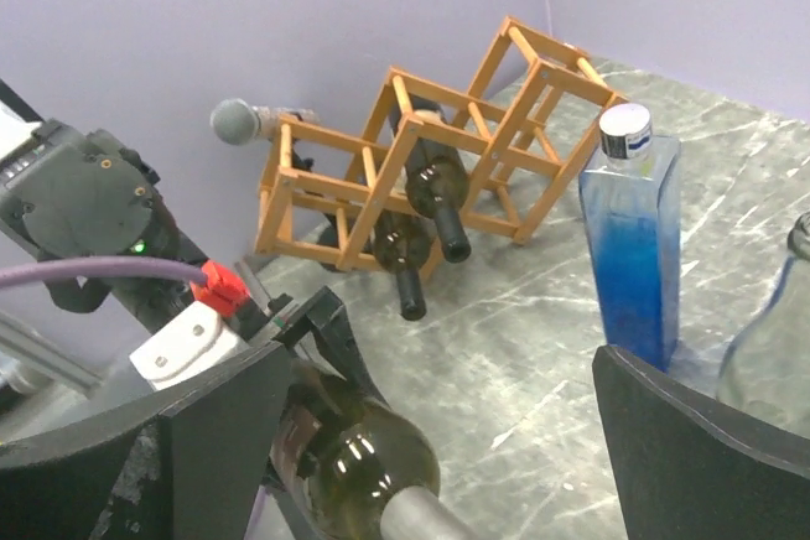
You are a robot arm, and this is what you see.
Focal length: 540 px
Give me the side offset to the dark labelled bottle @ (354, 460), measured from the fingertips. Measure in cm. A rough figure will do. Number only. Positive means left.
+4

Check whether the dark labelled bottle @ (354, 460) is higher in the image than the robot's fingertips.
no

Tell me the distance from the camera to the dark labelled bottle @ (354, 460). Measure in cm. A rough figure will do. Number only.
26

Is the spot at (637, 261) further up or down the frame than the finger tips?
up

